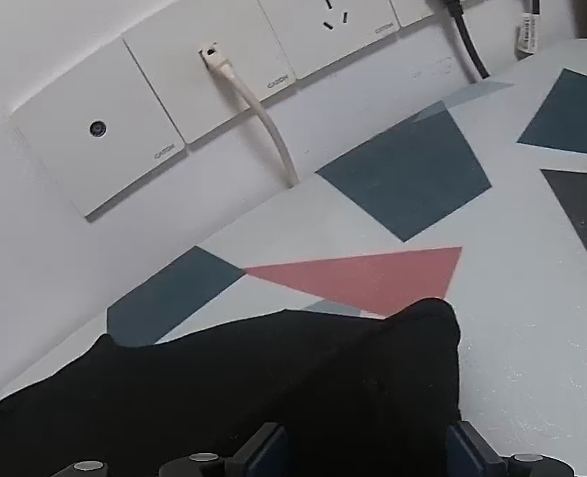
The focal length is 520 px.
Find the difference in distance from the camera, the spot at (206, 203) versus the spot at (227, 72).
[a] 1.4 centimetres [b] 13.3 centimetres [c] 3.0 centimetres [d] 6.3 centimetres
[d]
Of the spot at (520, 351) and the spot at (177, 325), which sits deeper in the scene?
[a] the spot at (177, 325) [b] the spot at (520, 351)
[a]
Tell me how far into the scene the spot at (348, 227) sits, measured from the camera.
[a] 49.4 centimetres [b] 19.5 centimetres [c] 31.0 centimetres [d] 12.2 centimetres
[c]
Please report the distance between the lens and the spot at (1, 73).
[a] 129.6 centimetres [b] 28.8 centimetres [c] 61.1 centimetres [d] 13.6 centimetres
[b]
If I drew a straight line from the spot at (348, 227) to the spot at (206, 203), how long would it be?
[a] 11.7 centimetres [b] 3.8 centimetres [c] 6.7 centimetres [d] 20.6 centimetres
[a]
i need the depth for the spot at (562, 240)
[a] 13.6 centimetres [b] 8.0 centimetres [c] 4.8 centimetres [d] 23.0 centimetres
[d]
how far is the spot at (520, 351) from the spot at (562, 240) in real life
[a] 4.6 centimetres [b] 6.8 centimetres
[b]
